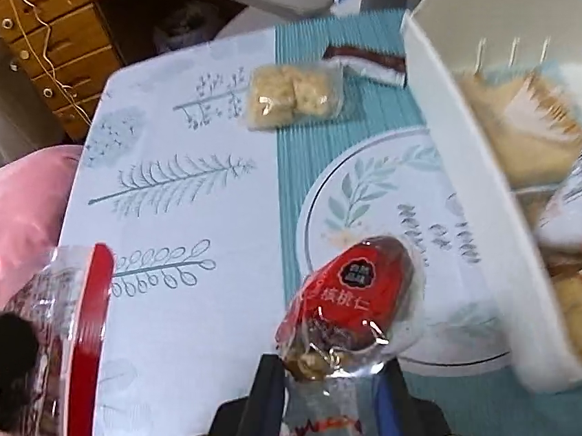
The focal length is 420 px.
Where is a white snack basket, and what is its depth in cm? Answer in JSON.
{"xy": [471, 141], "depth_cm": 22.6}
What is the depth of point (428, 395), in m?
0.239
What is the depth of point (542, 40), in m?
0.338
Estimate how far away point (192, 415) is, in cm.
24.7
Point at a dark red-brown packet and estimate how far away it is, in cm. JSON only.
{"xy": [368, 62], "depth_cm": 36.6}
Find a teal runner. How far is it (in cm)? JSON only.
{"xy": [347, 168], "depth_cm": 32.5}
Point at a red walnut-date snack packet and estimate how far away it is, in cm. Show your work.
Position in the image: (354, 296)
Edge pixels: (276, 349), (412, 281)
Span in pixels = √((412 - 276)² + (349 - 281)²) = 152 px
Actual span ≈ 4.5 cm
Distance = focal length × actual span / span in pixels = 420 × 4.5 / 152 = 12.4 cm
